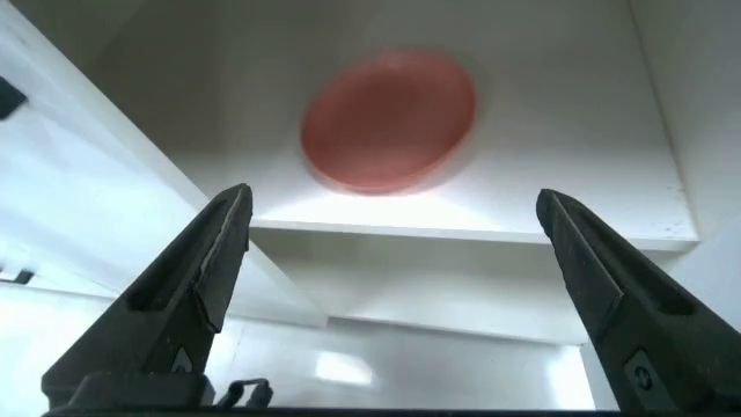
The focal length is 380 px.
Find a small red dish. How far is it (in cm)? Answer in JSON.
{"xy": [389, 116], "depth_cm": 37.6}
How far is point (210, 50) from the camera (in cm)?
55.2
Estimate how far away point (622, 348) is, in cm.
8.1
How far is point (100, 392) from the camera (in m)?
0.057
